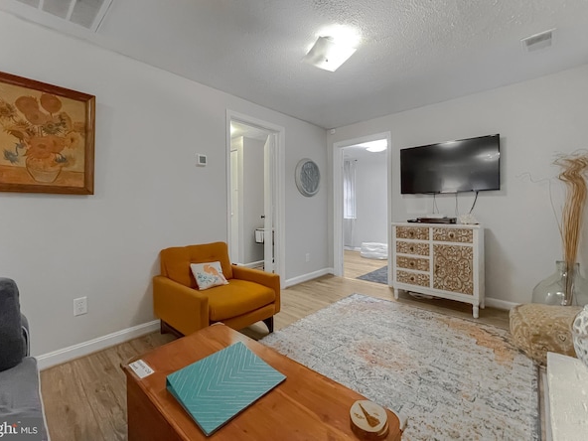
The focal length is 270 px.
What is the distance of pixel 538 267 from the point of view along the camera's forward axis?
9.19 ft

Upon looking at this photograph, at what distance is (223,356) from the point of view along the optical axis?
1211 millimetres

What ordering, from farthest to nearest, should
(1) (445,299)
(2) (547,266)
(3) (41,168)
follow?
(1) (445,299)
(2) (547,266)
(3) (41,168)

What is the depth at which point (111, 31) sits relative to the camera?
190cm

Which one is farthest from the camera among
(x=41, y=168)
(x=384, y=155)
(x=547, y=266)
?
(x=384, y=155)

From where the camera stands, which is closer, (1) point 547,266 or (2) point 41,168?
(2) point 41,168

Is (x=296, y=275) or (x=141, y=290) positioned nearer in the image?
(x=141, y=290)

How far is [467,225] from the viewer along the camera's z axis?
2.80 metres

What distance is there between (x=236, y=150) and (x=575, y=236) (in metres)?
4.44

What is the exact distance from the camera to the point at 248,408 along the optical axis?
0.94 metres

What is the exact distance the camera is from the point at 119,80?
2.19m

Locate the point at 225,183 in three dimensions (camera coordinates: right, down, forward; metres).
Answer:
(-0.75, -0.41, 2.94)

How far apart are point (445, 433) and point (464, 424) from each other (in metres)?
0.14

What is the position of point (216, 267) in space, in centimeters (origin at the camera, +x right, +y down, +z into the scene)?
(-74, 44, 252)

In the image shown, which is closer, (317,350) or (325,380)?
(325,380)

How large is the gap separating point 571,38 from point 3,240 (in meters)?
4.26

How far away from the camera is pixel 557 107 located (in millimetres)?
2659

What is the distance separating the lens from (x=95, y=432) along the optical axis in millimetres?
1322

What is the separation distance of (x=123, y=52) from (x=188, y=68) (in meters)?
0.50

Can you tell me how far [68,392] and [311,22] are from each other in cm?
283

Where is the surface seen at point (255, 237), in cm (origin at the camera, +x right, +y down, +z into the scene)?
(-70, 32, 492)

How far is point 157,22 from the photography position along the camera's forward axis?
1828 millimetres

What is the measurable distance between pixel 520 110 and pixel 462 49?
1.21m
